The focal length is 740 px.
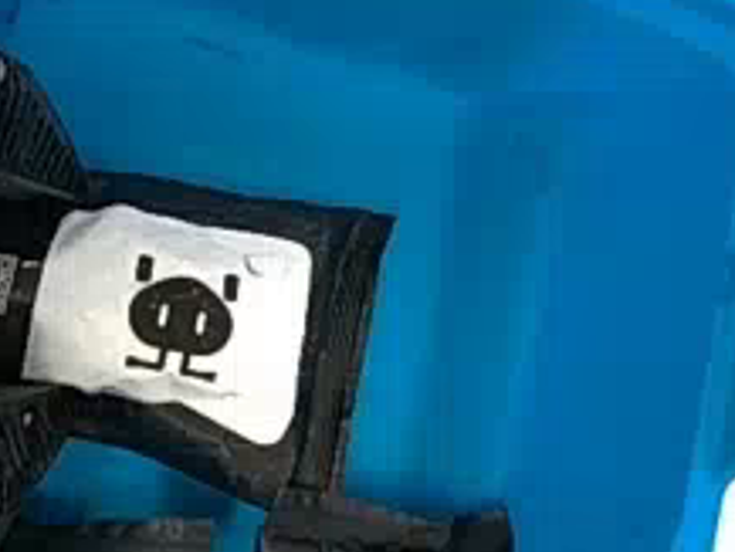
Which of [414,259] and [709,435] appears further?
[414,259]

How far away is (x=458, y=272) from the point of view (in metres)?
0.231

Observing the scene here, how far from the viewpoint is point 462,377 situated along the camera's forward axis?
0.231m

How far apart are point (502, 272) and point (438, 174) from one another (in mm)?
37

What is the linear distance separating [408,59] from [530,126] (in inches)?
1.86

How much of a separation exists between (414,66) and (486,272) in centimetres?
6.7

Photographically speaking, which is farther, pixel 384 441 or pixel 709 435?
pixel 384 441

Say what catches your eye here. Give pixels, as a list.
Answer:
- pig-label package (181,316)

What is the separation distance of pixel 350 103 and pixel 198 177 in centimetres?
5.1

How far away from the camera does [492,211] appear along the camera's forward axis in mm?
235

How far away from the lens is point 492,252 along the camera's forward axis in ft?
0.771

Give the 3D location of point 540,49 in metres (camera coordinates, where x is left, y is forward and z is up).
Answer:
(-0.048, 0.210, 0.064)

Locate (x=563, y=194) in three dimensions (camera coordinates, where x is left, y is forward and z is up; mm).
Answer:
(-62, 240, 26)

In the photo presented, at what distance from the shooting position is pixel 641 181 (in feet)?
0.734

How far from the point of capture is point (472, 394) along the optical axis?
0.762 feet

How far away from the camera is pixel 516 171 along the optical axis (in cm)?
23.7

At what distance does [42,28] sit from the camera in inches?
7.39
